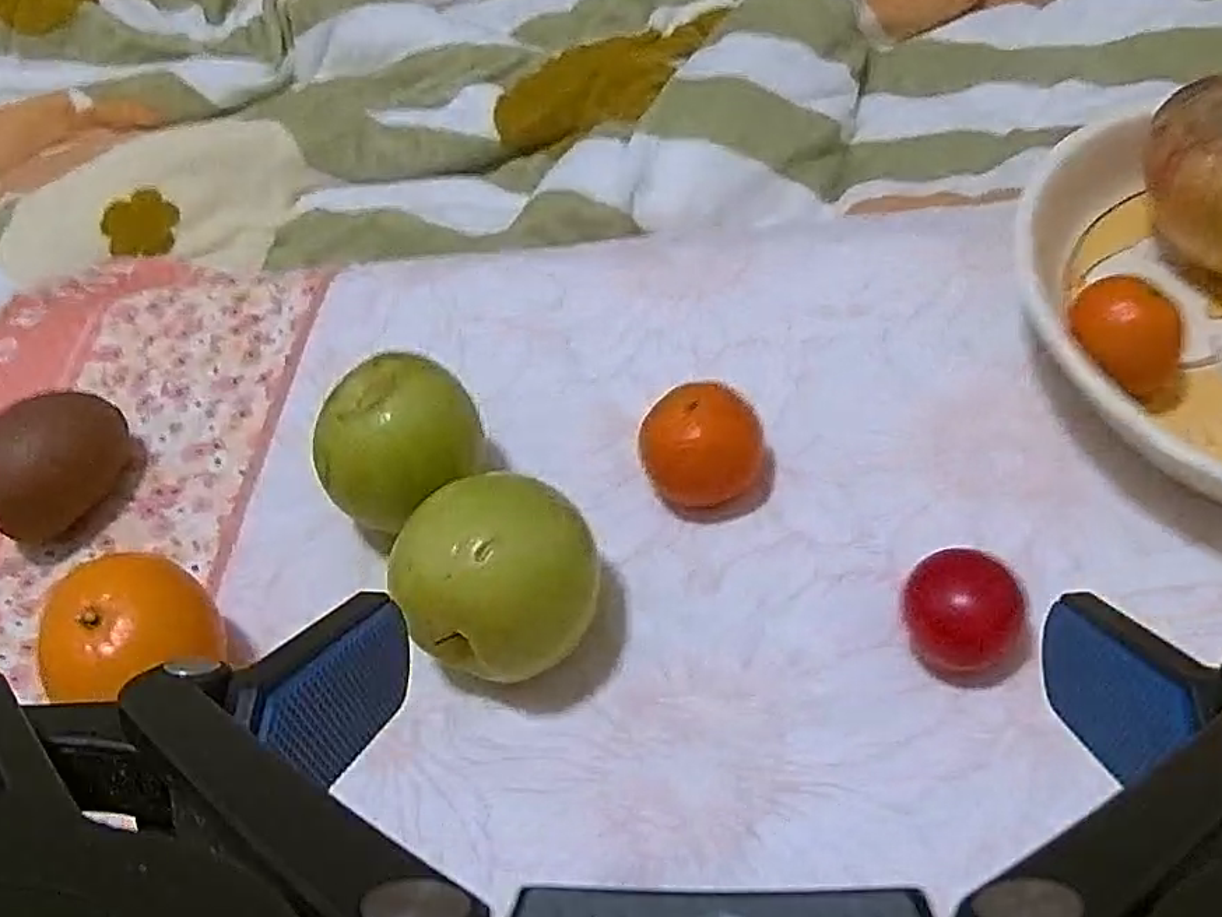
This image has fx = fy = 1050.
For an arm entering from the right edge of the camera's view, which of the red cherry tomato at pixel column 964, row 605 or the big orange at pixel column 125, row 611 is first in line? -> The red cherry tomato
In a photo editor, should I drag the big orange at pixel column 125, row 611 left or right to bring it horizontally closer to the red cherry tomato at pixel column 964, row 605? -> Right
